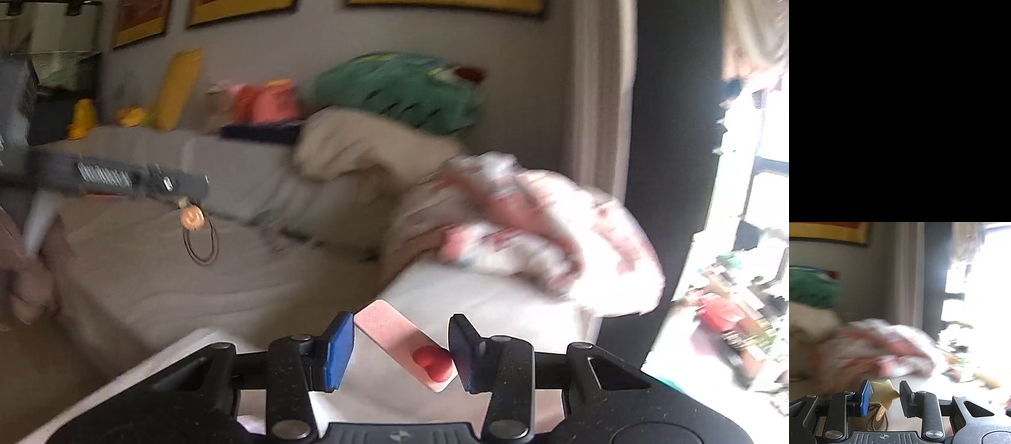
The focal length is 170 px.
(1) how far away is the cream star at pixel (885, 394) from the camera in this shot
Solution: 5.7 in
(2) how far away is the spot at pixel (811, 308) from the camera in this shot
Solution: 29.3 in
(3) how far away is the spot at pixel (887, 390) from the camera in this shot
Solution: 5.8 in
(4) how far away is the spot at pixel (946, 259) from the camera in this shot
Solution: 38.4 in
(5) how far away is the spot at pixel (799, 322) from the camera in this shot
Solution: 26.9 in
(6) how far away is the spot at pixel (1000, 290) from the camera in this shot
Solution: 90.0 in
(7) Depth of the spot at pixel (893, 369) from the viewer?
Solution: 20.1 in
